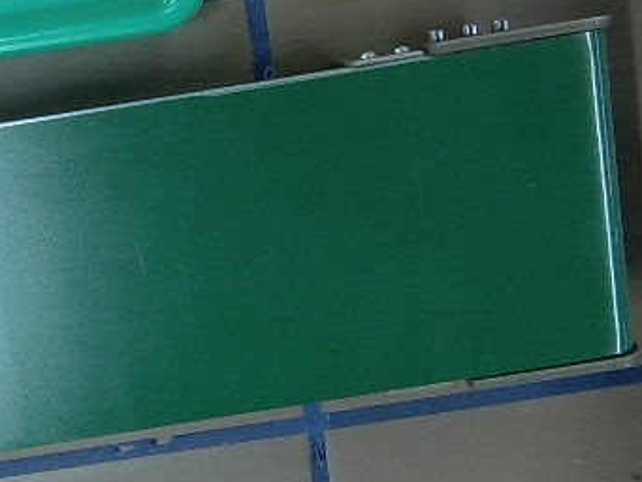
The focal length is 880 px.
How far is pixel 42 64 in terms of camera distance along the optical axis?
1.420 feet

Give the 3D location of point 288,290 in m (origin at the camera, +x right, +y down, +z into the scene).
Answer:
(-0.015, 0.022, 0.396)

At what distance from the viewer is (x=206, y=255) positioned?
0.389m

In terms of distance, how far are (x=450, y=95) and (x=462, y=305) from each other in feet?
0.313

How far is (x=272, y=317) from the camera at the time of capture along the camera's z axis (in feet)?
1.306

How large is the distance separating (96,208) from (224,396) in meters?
0.104

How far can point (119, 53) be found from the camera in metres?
0.435

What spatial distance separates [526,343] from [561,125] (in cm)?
10.0

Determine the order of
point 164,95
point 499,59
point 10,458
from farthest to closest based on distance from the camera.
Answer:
point 10,458 → point 164,95 → point 499,59

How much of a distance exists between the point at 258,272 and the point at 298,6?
140 millimetres

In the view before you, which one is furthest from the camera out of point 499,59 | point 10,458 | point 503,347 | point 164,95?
point 10,458

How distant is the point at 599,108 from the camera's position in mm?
390

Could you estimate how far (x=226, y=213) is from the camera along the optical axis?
386mm

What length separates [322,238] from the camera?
0.392 metres

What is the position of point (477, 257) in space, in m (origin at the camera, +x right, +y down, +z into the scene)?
(0.070, 0.007, 0.399)

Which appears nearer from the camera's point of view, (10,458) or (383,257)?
(383,257)

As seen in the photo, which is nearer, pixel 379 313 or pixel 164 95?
pixel 379 313

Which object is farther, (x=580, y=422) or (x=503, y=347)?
(x=580, y=422)

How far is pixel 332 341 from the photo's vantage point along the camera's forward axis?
1.321 ft

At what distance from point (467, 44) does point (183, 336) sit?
180 mm

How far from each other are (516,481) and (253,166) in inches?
9.83

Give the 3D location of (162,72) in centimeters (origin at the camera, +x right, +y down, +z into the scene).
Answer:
(-8.0, -8.6, 43.9)

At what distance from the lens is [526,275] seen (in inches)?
15.87
